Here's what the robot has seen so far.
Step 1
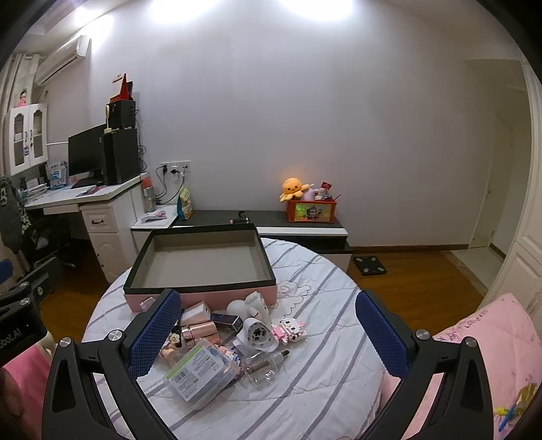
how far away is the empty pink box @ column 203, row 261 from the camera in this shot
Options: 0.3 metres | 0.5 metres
0.5 metres
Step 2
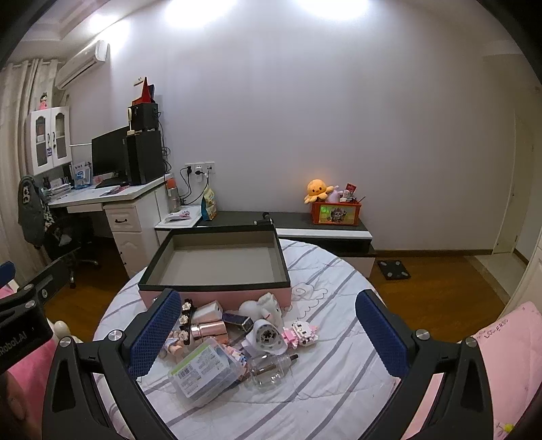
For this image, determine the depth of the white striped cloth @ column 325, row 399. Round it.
0.2 metres
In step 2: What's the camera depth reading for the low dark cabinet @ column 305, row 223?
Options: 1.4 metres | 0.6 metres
1.4 metres
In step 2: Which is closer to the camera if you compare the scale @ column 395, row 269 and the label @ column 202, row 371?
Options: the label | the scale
the label
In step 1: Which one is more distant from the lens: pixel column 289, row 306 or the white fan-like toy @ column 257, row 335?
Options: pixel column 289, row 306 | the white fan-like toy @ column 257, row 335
pixel column 289, row 306
